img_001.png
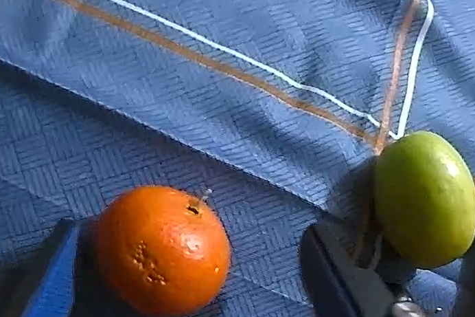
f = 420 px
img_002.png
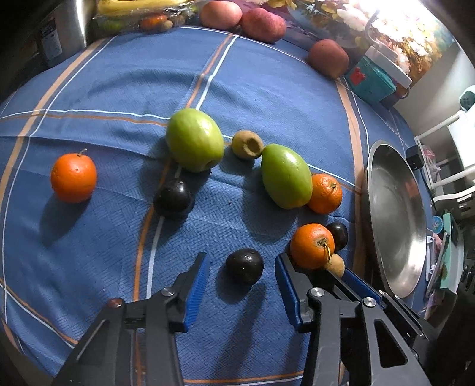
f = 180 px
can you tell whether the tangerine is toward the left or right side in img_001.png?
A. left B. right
A. left
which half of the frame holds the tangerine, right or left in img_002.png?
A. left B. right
B. right
